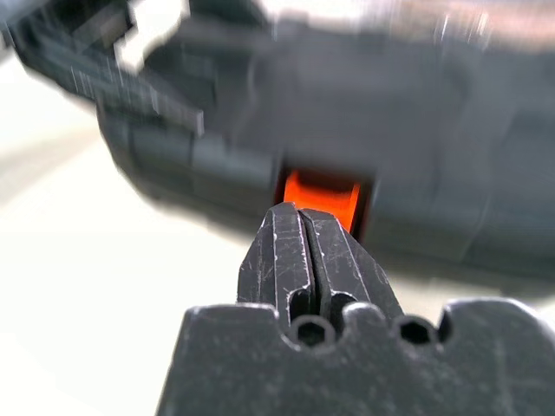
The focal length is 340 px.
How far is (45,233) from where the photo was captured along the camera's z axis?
199mm

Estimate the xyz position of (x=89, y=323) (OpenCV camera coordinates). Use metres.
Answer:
(-0.089, 0.057, 0.165)

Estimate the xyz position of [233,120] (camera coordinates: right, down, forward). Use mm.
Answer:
(-18, -40, 160)

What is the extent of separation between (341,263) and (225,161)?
0.088 metres

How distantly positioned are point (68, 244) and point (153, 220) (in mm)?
49

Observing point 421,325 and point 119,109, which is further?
point 119,109

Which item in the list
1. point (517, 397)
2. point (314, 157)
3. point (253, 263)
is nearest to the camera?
point (517, 397)

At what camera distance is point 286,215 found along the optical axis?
82 mm

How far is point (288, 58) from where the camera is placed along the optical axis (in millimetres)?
190

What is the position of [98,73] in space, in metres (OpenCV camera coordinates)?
(-0.069, -0.052, 0.134)

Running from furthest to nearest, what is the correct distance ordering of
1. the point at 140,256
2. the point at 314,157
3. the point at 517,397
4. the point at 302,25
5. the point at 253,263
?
1. the point at 302,25
2. the point at 140,256
3. the point at 314,157
4. the point at 253,263
5. the point at 517,397

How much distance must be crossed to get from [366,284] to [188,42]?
171 millimetres

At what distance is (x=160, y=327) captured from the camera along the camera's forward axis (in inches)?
6.31

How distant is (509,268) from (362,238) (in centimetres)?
6.2

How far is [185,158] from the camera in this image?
147mm

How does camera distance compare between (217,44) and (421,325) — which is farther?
(217,44)

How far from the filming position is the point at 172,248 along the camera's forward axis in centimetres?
18.5

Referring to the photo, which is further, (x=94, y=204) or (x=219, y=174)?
(x=94, y=204)

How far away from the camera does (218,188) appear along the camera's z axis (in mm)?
152

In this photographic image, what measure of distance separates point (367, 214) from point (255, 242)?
63mm

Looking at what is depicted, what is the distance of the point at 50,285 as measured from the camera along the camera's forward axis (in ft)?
0.587

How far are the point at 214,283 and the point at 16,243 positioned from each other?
12.2 centimetres

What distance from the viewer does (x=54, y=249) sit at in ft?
0.631
